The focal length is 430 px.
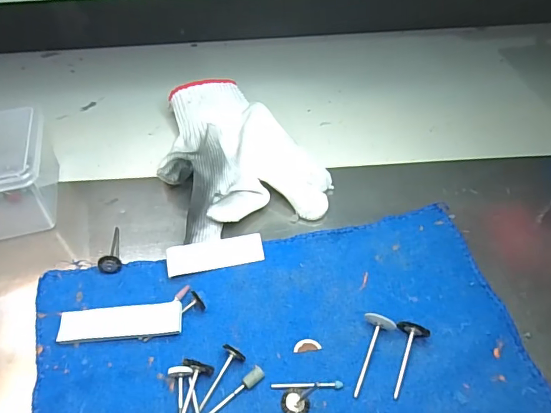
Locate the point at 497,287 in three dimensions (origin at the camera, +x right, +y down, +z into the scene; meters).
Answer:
(0.145, 0.054, 0.295)

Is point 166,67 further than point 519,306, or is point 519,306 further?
point 166,67

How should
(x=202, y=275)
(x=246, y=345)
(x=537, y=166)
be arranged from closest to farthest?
(x=246, y=345) → (x=202, y=275) → (x=537, y=166)

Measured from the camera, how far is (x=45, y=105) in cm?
43.1

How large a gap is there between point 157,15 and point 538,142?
1.334ft

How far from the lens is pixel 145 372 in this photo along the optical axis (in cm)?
25.0

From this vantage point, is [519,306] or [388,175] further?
[388,175]

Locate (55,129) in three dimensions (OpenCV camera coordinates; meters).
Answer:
(-0.213, -0.075, 0.404)

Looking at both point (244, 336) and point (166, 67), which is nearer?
point (244, 336)

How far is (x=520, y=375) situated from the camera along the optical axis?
0.836 feet

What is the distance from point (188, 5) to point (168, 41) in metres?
0.049

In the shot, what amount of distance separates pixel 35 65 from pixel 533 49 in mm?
557

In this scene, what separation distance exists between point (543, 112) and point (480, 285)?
223 millimetres

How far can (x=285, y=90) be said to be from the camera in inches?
17.49

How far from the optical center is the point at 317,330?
26.9 cm

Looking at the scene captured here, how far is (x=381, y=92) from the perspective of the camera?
1.433ft

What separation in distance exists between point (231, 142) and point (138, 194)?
90mm

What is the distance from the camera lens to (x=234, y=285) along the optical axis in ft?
0.945

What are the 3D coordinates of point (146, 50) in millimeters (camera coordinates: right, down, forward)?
(-151, -183, 498)

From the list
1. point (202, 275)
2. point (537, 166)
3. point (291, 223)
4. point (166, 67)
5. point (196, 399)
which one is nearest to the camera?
point (196, 399)

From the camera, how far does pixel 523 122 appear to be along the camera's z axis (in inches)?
16.16

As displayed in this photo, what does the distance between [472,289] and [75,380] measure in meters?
0.251

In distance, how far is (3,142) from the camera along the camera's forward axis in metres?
0.300
